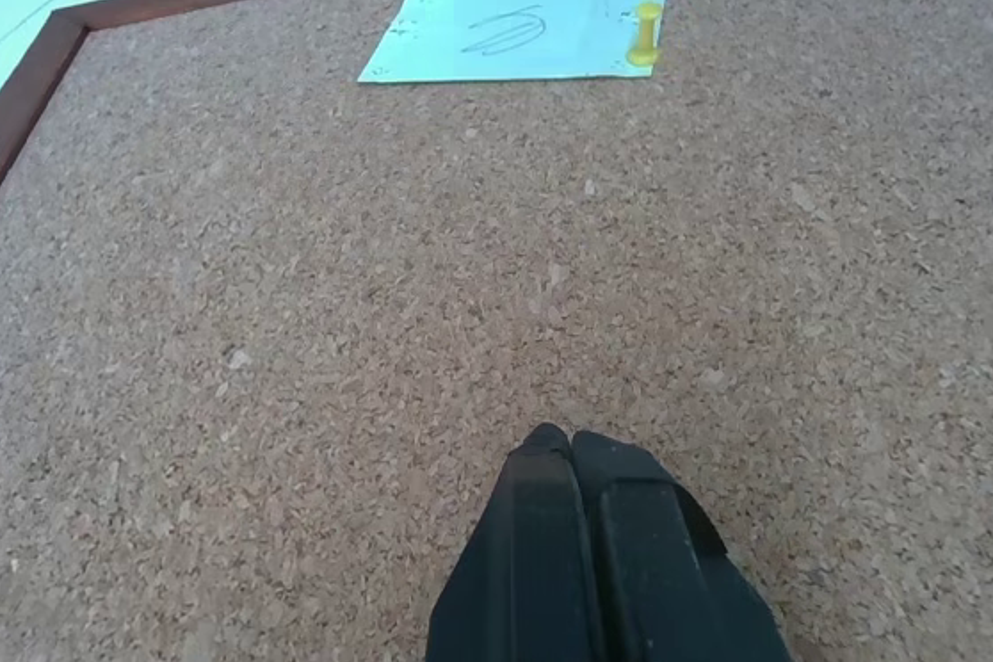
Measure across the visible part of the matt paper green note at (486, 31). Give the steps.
Real size ≈ 7.0 cm
Edge pixels: (383, 35), (636, 27)
Size in pixels = sqrt((636 - 383)^2 + (35 - 27)^2) = 253 px
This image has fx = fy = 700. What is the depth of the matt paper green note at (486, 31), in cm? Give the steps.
Depth = focal length * real size / size in pixels = 700 * 7.0 / 253 = 19.4 cm
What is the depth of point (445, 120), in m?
0.165
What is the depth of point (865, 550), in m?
0.092
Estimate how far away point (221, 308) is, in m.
0.139
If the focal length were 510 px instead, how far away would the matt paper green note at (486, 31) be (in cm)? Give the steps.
Depth = focal length * real size / size in pixels = 510 * 7.0 / 253 = 14.1 cm
